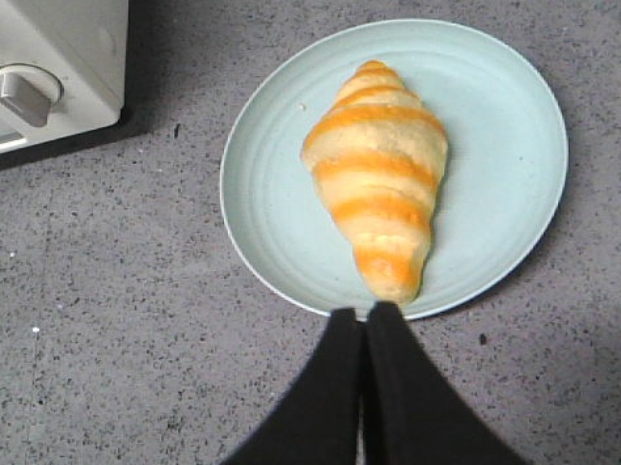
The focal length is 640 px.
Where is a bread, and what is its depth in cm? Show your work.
Location: (374, 153)
Endpoints: (330, 212), (447, 150)
Span in the image = √((447 − 330)² + (212 − 150)²) = 132 px
Physical span ≈ 7.4 cm
Depth = focal length × physical span / span in the image = 640 × 7.4 / 132 = 35.9 cm
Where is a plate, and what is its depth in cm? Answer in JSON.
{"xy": [495, 108], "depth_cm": 38.9}
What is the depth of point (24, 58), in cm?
35.7
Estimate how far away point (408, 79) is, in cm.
41.5
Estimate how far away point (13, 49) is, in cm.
35.0
